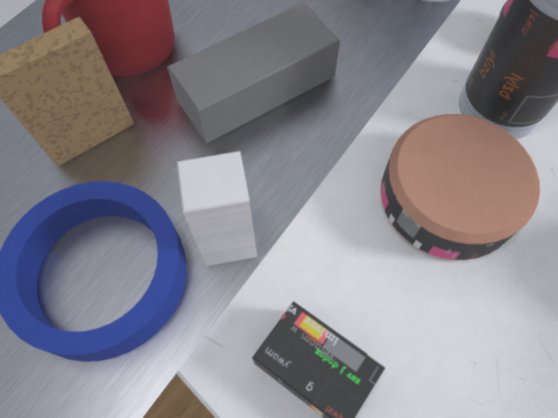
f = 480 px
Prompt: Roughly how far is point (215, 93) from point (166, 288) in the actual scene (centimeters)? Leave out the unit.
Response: 12.2

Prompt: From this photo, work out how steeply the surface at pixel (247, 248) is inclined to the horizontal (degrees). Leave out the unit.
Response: 90

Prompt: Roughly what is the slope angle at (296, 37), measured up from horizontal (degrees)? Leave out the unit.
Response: 0

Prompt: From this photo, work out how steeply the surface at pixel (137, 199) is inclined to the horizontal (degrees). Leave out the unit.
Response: 0

